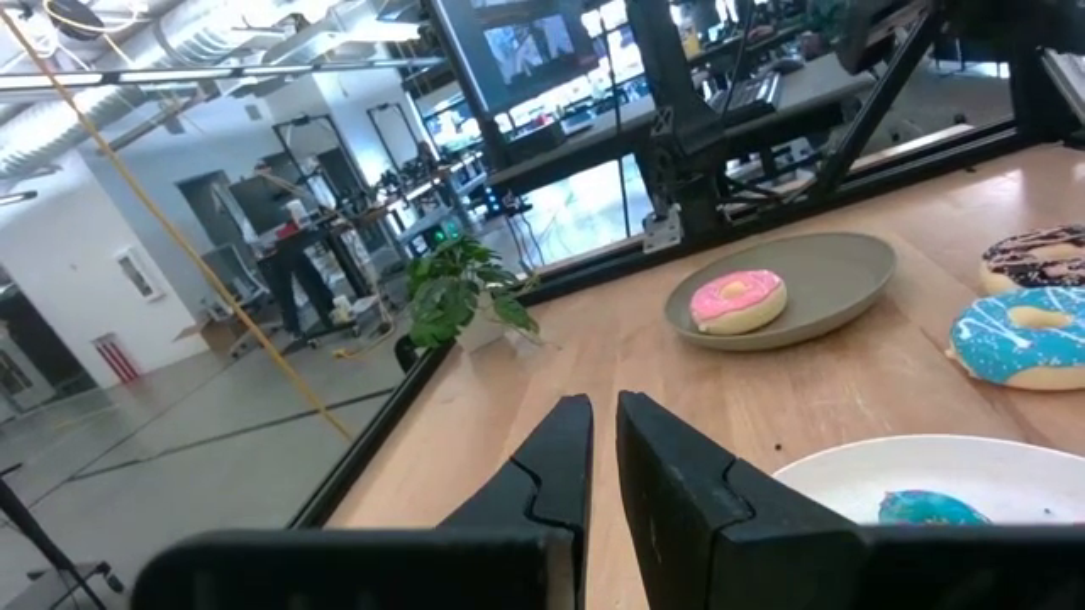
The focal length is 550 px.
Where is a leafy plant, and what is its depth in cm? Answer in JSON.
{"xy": [461, 271], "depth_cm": 66.5}
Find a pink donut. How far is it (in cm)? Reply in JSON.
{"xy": [743, 290], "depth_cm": 47.0}
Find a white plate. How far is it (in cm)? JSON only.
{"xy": [1019, 482], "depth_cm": 24.5}
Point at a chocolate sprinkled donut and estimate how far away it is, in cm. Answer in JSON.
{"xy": [1034, 270], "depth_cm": 34.9}
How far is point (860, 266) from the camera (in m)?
0.470
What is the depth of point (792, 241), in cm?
55.0
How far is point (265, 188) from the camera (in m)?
4.126
